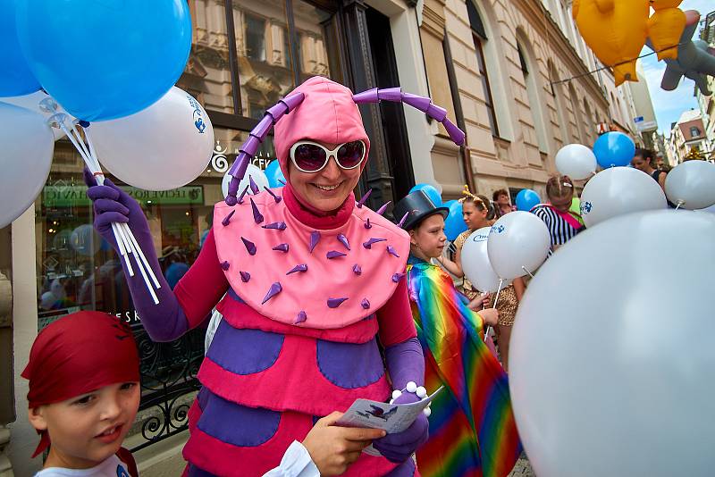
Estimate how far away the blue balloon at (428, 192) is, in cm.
365.3
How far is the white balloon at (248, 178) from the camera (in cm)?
262.9
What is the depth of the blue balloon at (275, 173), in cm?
272.0
